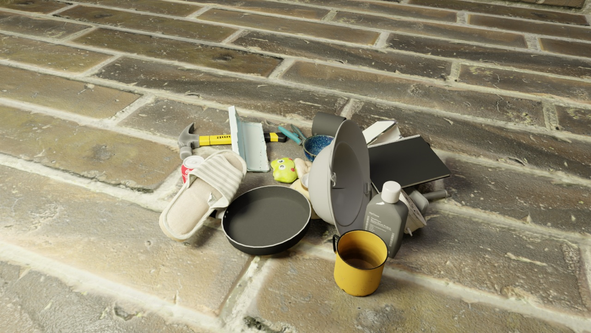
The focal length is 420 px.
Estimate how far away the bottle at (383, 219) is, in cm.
90.6
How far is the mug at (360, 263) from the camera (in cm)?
86.1
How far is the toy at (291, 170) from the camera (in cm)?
114.3
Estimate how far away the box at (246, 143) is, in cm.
119.3
